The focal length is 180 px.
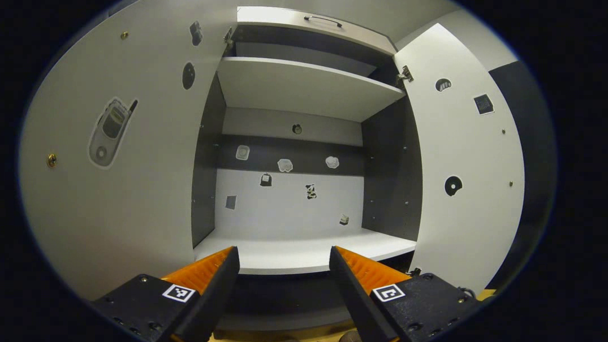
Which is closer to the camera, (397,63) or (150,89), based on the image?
(150,89)

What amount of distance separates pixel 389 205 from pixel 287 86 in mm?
460

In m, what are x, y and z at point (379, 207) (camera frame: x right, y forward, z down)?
(0.236, 0.518, 0.128)

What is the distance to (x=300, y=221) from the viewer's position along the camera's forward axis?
0.552m

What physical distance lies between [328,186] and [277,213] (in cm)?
19.2

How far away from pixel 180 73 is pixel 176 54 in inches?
1.13

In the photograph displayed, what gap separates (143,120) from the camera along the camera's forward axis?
0.096m

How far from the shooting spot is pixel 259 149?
539mm

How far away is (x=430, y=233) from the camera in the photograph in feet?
0.968

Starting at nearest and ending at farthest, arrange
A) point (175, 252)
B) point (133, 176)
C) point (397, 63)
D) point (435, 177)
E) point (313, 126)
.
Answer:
point (133, 176), point (175, 252), point (435, 177), point (397, 63), point (313, 126)

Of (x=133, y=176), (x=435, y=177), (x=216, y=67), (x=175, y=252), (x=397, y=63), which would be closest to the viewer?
(x=133, y=176)

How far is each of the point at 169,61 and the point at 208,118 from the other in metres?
0.242

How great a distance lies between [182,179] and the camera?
19.4 cm

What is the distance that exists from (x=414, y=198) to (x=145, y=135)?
49.2 centimetres

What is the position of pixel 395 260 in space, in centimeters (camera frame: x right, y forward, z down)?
(25.1, 38.1, 26.8)

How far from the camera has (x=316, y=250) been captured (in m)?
0.369

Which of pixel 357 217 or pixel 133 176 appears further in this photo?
pixel 357 217

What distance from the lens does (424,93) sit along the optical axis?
12.58 inches

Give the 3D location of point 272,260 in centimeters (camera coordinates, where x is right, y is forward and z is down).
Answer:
(-5.4, 29.5, 18.9)

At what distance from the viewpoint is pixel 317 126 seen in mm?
592

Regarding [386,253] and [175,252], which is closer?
[175,252]

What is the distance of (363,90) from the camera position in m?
0.415

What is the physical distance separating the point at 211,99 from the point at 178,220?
0.973 feet
